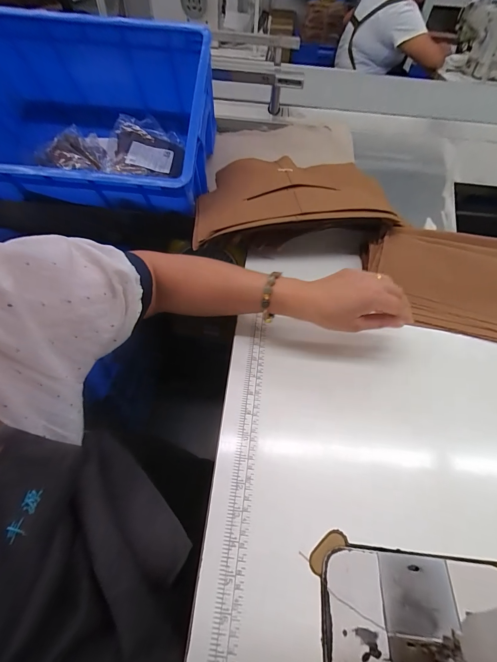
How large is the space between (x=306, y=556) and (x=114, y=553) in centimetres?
22.8

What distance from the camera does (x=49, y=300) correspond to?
0.268 meters

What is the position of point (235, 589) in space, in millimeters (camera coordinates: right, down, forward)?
(-12, 230, 267)

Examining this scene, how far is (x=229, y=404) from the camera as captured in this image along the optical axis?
1.213 ft

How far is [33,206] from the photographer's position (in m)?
0.605

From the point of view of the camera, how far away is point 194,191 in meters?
0.630

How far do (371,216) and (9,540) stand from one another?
1.924 ft

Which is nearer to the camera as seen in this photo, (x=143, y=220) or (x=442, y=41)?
(x=143, y=220)

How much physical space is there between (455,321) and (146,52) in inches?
30.65

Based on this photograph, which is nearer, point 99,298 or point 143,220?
point 99,298

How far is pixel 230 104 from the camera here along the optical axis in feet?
2.562

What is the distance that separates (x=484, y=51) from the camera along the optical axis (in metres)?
1.289

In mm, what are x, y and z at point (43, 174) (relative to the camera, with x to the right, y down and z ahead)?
(-359, -276, 529)

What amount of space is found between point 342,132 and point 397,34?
1151mm

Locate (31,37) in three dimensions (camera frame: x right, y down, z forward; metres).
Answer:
(-0.431, -0.582, 0.597)

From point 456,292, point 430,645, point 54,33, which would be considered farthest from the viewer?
point 54,33

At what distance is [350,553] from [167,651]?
242 millimetres

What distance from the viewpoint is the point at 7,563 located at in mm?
234

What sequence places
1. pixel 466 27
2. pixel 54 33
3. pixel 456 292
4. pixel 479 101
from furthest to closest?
pixel 466 27 → pixel 479 101 → pixel 54 33 → pixel 456 292

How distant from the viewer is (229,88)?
74.6cm

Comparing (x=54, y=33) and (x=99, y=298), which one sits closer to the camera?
(x=99, y=298)

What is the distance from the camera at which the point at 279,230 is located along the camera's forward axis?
1.708 feet

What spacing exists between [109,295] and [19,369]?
0.109 metres
